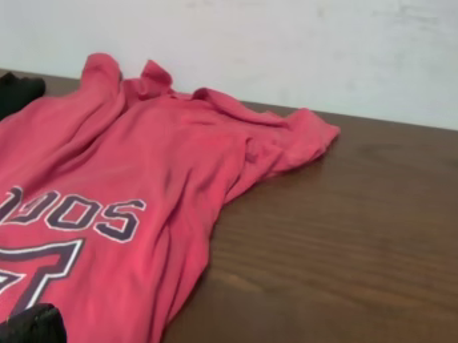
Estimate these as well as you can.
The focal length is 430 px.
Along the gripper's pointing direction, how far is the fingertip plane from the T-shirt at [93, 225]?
194 mm

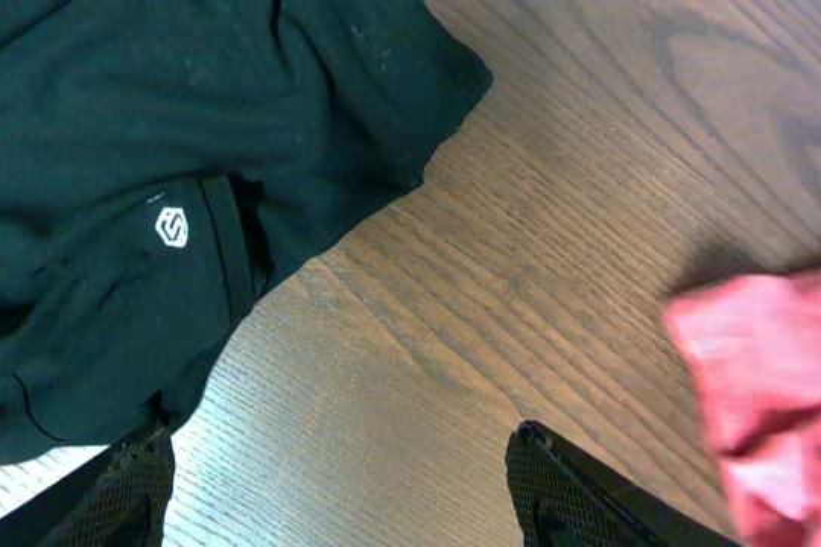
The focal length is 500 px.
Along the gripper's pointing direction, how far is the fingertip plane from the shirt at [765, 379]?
168 mm

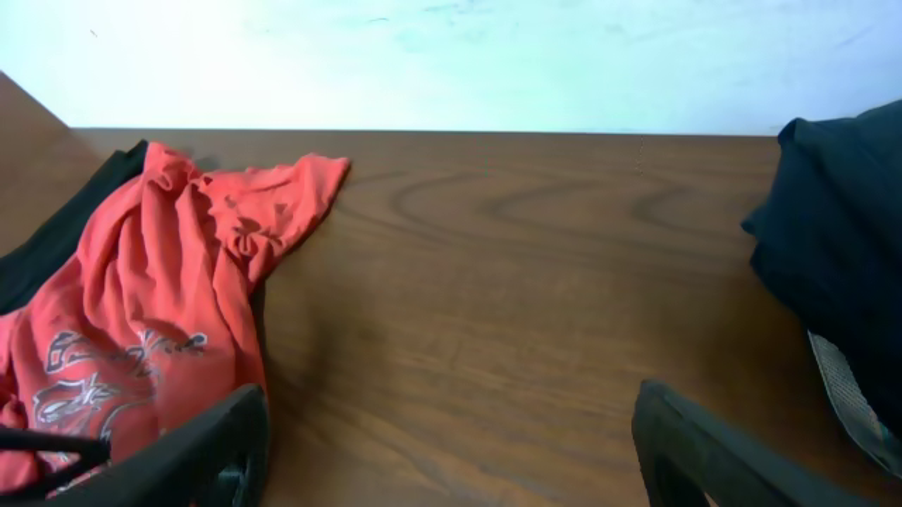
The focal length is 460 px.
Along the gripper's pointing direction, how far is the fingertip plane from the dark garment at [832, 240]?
160 mm

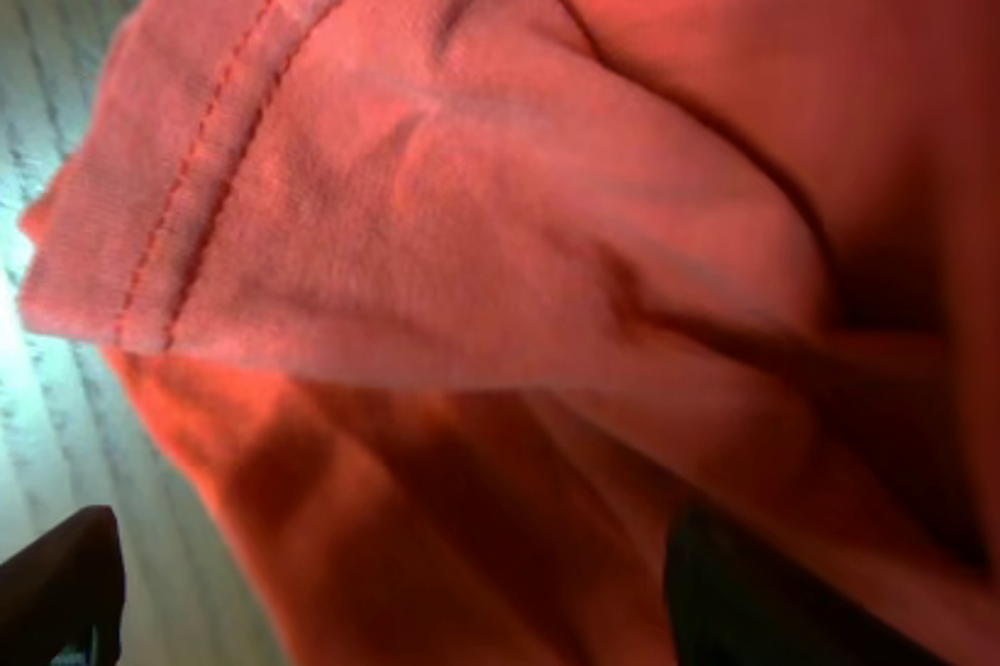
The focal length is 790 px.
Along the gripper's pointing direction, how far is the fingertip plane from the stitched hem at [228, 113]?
54 mm

